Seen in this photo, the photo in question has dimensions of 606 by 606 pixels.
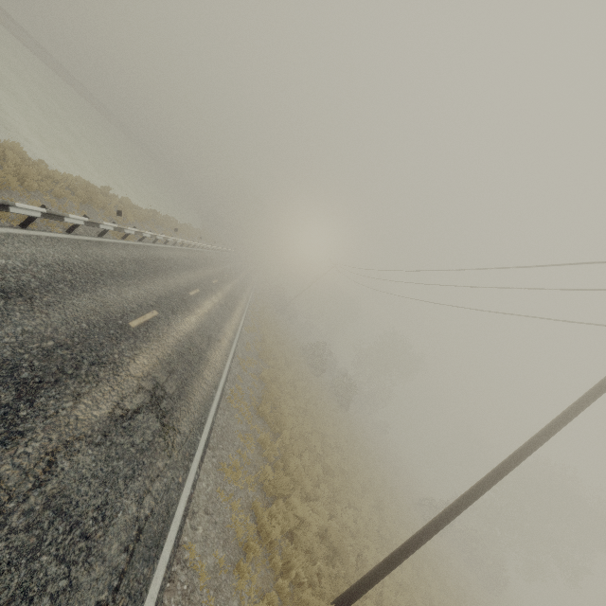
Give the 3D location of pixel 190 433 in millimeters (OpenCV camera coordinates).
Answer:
(-2919, 3387, 7883)

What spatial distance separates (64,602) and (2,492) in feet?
4.92

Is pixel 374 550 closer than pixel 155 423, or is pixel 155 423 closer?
pixel 155 423

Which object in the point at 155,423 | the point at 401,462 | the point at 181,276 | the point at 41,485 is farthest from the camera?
the point at 401,462

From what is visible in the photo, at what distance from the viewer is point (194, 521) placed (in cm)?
619

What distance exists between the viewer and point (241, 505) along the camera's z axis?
7840 mm

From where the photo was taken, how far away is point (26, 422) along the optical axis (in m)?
4.58

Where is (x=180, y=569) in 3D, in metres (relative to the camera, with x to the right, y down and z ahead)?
(-2.11, 4.59, 5.22)

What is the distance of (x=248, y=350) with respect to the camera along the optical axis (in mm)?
18875

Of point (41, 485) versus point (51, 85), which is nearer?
point (41, 485)

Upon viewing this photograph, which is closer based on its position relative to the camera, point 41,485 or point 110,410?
point 41,485

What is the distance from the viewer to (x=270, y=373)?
1783 cm

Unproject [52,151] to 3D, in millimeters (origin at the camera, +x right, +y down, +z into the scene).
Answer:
(-14116, -8512, 17078)

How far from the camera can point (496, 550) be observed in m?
31.2

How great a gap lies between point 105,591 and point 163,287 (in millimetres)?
11293

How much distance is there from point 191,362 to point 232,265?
3429 cm

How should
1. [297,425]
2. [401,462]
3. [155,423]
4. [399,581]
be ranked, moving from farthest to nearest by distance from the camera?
1. [401,462]
2. [297,425]
3. [399,581]
4. [155,423]

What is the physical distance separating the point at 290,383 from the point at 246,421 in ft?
34.7

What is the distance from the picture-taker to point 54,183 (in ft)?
39.8

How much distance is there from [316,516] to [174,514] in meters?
6.06

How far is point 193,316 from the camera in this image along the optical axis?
1421 centimetres

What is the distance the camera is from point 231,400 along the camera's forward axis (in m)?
11.5
